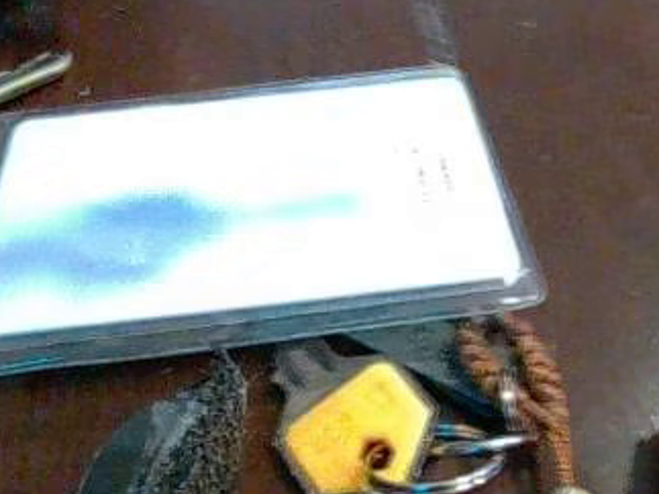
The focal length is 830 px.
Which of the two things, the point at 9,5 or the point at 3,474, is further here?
the point at 9,5

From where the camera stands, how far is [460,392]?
0.12 meters

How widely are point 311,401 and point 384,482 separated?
0.053 ft

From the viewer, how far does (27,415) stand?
13.0 cm

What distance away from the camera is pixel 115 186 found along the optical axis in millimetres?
146

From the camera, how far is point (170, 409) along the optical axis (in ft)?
0.31

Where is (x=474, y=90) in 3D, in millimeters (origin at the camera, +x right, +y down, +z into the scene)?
(28, -30, 163)

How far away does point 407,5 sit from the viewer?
181 millimetres

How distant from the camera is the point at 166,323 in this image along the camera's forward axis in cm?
12.5

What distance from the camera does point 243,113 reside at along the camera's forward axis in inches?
6.19

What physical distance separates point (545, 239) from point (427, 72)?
4.4 centimetres

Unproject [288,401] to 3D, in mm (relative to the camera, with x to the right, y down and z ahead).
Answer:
(-6, 23, 122)

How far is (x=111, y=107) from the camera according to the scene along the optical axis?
0.16 meters

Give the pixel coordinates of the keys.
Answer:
(421, 437)

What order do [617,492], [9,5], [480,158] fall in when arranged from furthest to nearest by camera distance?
[9,5]
[480,158]
[617,492]

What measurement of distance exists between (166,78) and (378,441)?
95mm

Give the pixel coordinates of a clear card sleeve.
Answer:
(231,215)

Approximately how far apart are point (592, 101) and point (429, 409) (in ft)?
0.25

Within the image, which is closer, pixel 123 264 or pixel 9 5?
pixel 123 264
